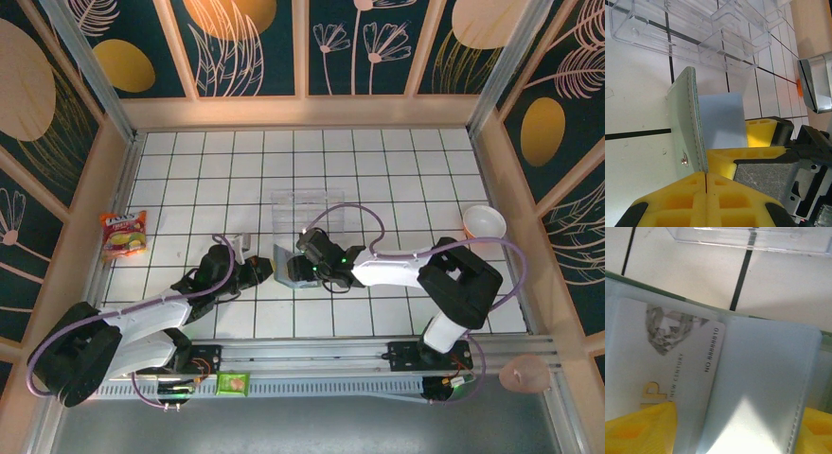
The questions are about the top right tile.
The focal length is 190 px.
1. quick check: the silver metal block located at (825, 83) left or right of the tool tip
right
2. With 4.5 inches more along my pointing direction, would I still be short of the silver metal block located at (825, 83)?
no
